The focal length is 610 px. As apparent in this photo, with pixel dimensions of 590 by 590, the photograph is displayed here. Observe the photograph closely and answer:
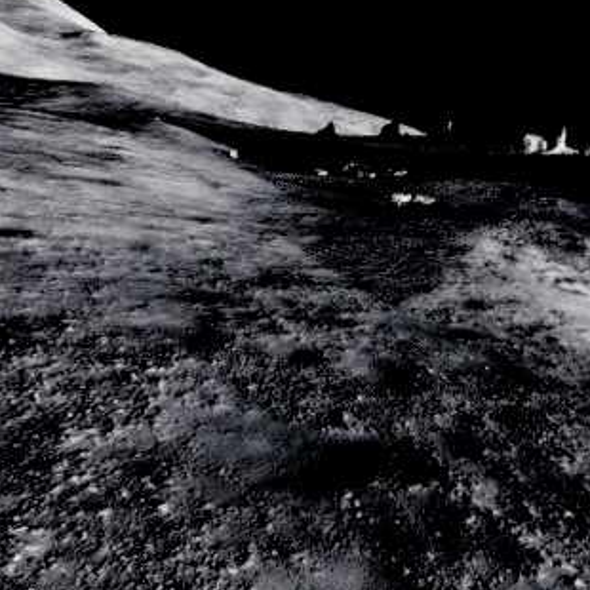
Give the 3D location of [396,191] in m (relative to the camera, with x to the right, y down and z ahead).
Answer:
(4.18, -4.29, 29.13)

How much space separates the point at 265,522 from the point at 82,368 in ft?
7.42

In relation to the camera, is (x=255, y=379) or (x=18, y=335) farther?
(x=255, y=379)

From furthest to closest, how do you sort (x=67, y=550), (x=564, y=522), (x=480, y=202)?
1. (x=480, y=202)
2. (x=564, y=522)
3. (x=67, y=550)

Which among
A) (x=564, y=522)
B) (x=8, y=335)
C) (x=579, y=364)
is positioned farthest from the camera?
(x=579, y=364)

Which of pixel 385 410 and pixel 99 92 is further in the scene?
pixel 99 92

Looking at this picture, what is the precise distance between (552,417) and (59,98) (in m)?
75.9

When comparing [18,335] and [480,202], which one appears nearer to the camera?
[18,335]

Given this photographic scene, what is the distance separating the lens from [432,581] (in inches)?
129

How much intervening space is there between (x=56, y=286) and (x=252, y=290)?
10.3 feet

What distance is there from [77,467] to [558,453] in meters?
4.31

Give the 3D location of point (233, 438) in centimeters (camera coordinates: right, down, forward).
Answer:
(-46, 106, 435)

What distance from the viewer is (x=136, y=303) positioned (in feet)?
22.9

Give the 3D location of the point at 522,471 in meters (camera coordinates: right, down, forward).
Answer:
(1.80, 1.46, 5.12)

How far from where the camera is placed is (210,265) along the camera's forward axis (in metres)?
10.1

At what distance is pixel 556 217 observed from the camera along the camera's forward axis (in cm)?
2771

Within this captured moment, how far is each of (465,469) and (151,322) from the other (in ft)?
11.3

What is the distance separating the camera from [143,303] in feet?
23.2

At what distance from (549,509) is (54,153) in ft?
50.8

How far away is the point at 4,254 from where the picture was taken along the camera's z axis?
7.55 metres

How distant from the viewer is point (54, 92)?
74963 mm

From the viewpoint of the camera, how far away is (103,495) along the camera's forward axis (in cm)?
321

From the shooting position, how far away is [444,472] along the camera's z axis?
15.4 feet
